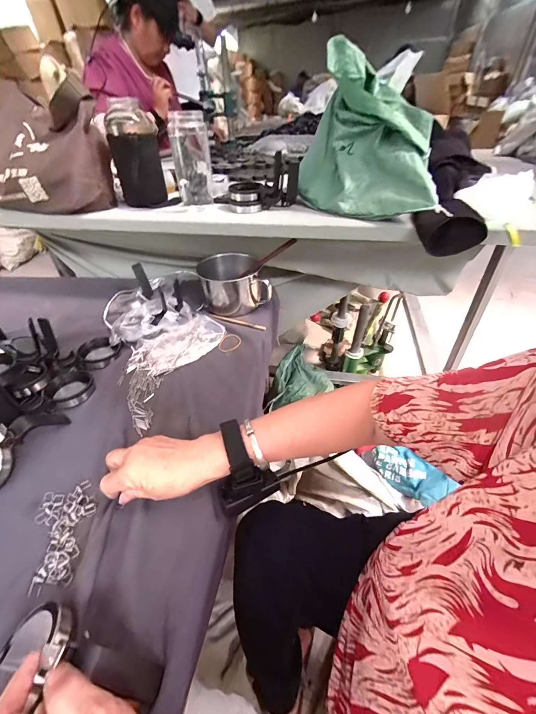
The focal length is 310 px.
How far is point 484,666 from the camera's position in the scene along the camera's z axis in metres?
0.162

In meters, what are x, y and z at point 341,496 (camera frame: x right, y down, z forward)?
(0.172, 0.326, 0.716)

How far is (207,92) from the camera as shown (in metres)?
1.185

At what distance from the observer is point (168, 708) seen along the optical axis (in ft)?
0.799

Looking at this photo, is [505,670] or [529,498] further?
[529,498]

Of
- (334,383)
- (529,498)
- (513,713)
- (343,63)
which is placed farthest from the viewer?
(334,383)

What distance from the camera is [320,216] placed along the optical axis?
22.73 inches

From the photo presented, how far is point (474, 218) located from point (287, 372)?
58.5cm

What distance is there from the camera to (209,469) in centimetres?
33.2

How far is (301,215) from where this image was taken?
0.591 meters

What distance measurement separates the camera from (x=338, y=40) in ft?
1.511

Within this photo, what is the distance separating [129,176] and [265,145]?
0.861 meters

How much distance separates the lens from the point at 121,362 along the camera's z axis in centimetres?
55.5

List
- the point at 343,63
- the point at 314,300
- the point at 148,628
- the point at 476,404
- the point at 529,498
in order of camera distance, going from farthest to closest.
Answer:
the point at 314,300
the point at 343,63
the point at 148,628
the point at 476,404
the point at 529,498

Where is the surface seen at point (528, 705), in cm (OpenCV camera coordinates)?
(11.9, 15.9, 13.9)

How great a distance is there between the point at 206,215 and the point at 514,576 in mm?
648

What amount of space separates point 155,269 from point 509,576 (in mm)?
869

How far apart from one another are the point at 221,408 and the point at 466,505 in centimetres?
34.4

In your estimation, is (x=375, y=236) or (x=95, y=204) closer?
(x=375, y=236)

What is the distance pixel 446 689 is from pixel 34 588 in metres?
0.359

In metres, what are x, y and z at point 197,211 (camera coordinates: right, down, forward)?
(-0.143, -0.293, 0.617)

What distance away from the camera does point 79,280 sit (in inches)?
32.56

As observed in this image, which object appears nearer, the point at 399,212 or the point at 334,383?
the point at 399,212
